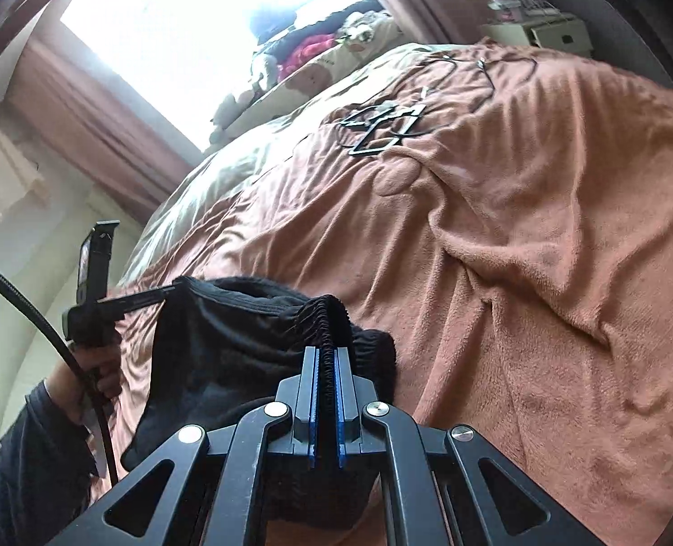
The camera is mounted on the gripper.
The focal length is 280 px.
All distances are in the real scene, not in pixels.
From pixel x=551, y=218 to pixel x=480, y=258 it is 7 centimeters.
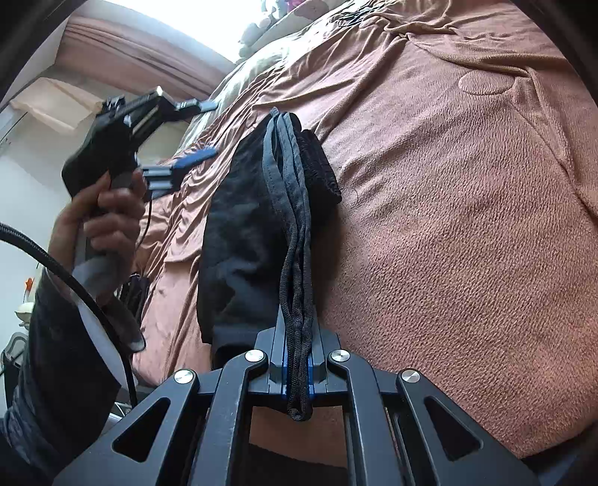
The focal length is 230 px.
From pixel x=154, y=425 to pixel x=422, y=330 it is 14 centimeters.
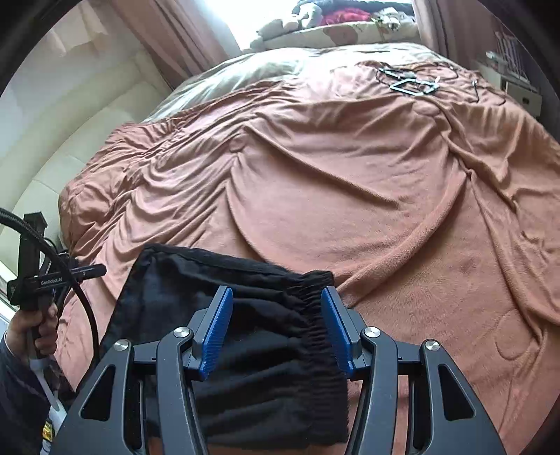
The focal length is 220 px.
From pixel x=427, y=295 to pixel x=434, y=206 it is 11 centimeters.
